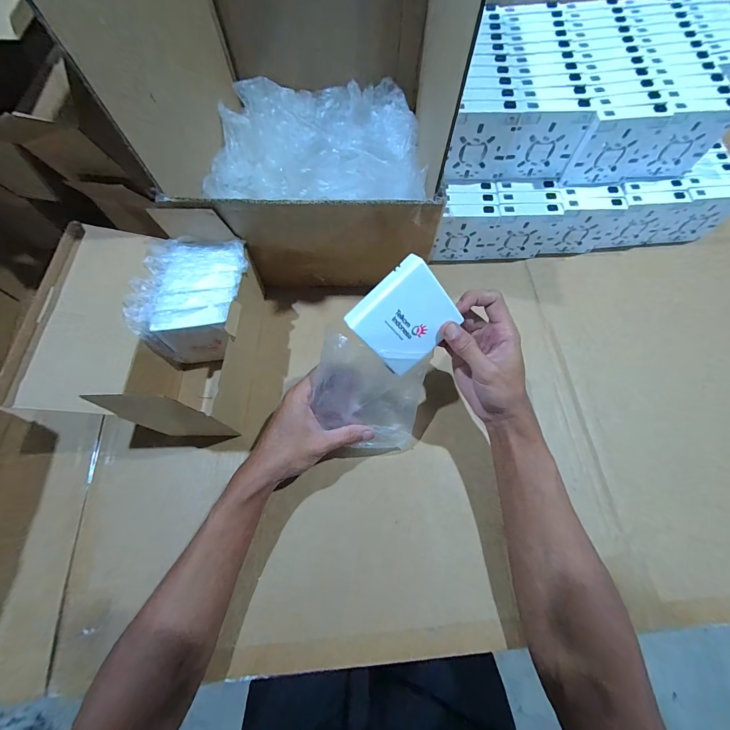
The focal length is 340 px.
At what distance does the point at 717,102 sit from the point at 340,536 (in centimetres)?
65.7

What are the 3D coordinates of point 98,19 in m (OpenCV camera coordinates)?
(-0.208, -0.269, 0.262)

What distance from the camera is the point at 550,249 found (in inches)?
20.08

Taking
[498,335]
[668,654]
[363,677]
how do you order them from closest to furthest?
[498,335], [363,677], [668,654]

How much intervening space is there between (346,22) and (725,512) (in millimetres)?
757

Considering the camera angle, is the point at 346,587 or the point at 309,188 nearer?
the point at 346,587

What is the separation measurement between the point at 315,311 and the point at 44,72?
394mm

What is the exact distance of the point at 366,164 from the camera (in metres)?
0.470

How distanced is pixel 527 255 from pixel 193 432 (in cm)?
52.2

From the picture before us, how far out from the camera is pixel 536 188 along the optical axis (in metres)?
0.460

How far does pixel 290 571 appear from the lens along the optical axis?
36.1 cm

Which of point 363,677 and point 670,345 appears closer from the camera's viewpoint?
point 363,677

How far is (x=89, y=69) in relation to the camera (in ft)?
0.839

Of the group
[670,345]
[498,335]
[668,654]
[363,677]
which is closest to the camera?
[498,335]

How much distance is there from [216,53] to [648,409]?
71.8cm

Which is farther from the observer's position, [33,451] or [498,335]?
[33,451]

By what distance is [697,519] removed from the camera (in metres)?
0.376

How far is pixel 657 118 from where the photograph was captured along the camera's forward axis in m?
0.386

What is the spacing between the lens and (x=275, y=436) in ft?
1.096

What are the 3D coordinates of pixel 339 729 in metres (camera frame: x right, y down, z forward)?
(-0.026, 0.381, 0.352)

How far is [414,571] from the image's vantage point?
357 millimetres

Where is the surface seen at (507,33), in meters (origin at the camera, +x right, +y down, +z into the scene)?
(0.181, -0.421, 0.427)

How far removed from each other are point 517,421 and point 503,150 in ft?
1.109
